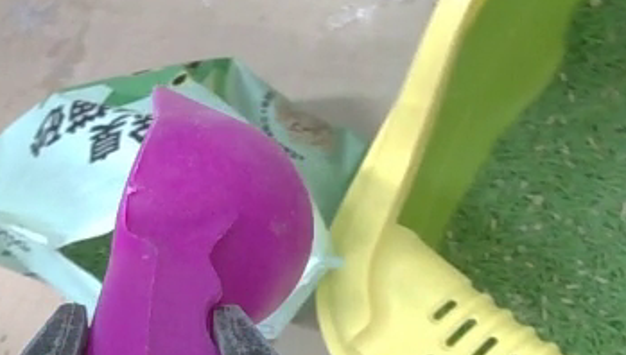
The nearer to the camera, of the spot at pixel (x=26, y=192) and the spot at pixel (x=199, y=33), is the spot at pixel (x=26, y=192).
The spot at pixel (x=15, y=237) is at a depth of 34.2 cm.
The real-world distance between the spot at pixel (x=187, y=354) and the spot at pixel (x=199, y=33) is approximately 47.7 cm.
The range from the camera to the spot at pixel (x=187, y=354) is 11.7 cm.
From the spot at pixel (x=26, y=192) to the spot at pixel (x=565, y=169) it is 27.6 cm.
The range from the camera to the spot at pixel (x=594, y=122) is 43.0 cm.
The camera's distance to the spot at pixel (x=560, y=198) comes out to 43.0 cm.
The spot at pixel (x=565, y=169) lies at roughly 43.2 cm from the camera.
